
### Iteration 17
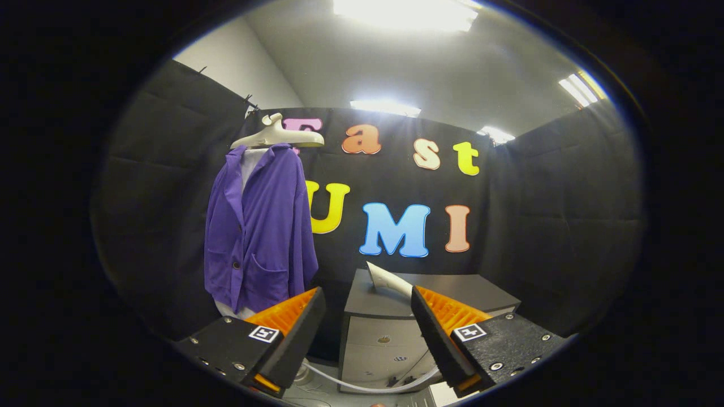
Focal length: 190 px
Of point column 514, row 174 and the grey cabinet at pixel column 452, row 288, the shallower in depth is the grey cabinet at pixel column 452, row 288.

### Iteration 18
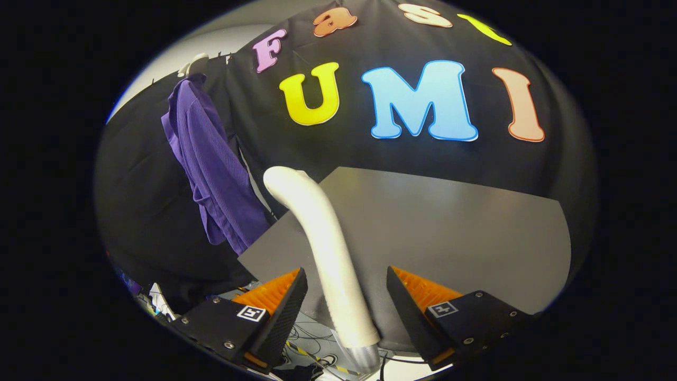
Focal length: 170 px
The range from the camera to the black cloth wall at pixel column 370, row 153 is 58.7 cm.

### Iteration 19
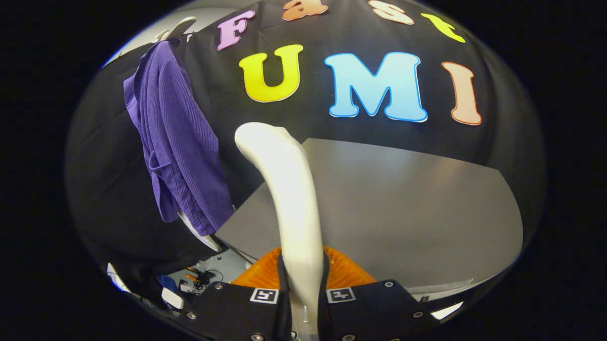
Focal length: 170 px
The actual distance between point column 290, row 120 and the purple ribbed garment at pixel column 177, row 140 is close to 47.2 cm.
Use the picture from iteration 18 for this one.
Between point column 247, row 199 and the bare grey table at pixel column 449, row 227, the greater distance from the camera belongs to point column 247, row 199.

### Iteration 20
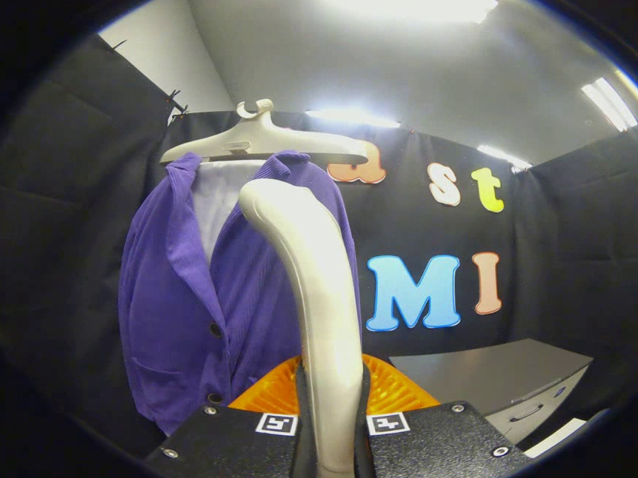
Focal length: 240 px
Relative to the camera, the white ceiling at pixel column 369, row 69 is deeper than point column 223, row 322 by 148.7 cm.
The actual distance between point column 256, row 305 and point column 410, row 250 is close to 67.5 cm.
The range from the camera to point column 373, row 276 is 77.2 cm.
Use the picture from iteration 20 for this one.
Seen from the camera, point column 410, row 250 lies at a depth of 80.7 cm.
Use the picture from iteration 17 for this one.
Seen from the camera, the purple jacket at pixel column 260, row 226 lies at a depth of 40.6 cm.
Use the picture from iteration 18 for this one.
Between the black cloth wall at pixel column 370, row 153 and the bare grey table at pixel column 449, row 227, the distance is 46.2 cm.
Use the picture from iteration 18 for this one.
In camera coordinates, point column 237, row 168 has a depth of 30.5 cm.
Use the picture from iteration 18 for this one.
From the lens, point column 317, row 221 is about 16.8 cm away.
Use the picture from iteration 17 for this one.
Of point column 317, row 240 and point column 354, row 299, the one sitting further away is point column 317, row 240.
